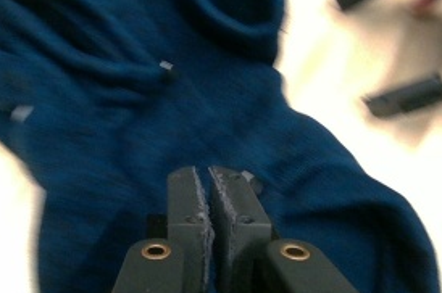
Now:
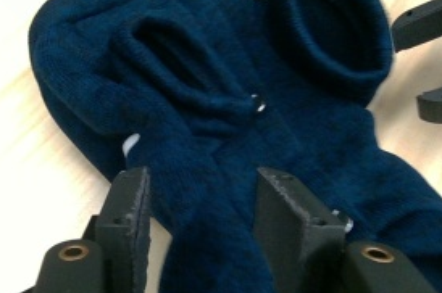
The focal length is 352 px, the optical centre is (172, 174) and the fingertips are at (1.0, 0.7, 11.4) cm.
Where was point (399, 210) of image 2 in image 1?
[306, 168]
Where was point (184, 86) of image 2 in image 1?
[79, 53]
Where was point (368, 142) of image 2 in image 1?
[277, 102]
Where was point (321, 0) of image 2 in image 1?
out of view
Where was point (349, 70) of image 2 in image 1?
[252, 31]
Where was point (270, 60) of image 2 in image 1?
[177, 26]
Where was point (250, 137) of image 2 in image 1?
[160, 105]
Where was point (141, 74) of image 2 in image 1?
[27, 41]
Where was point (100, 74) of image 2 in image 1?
out of view
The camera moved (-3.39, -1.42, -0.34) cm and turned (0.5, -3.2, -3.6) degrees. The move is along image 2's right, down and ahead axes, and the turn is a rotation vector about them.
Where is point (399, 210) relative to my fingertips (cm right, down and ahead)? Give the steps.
Match in image 1: (306, 168)
Lens distortion: small
With the camera's turn undone = (306, 168) rotated by (-0.5, 3.2, 3.6) degrees = (329, 180)
Parallax in x = 329 - 399 = -70 px
Pixels from centre = 329 - 172 = 157 px
Depth = (focal length · move right - pixels from centre · move ahead) / parallax = (352 · (-3.39) - 157 · (-0.34)) / (-70) = (-1193.28 - (-53.38)) / (-70) = -1139.9 / (-70) = 16.3 cm
Right of the camera = (x - centre x) · depth / focal length = (399 - 172) · 16.3 / 352 = 10.5 cm
Down from the camera = (y - centre y) · depth / focal length = (210 - 174) · 16.3 / 352 = 1.7 cm
From the fingertips = (right, down, depth) - fingertips = (10.5, 1.7, 16.3) - (1.0, 0.7, 11.4) = (9.5, 1.0, 4.9) cm
If I closed now, would that point be between the fingertips? no
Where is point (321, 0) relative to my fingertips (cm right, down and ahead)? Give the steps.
Match in image 1: out of view, so can't triangulate
Estimated depth ≈ 19.1 cm
Right of the camera = (x - centre x) · depth / focal length = (321 - 172) · 19.1 / 352 = 8.1 cm
Down from the camera = (y - centre y) · depth / focal length = (0 - 174) · 19.1 / 352 = -9.4 cm
From the fingertips = (right, down, depth) - fingertips = (8.1, -9.4, 19.1) - (1.0, 0.7, 11.4) = (7.1, -10.1, 7.7) cm
If I closed now, would that point be between the fingertips? no
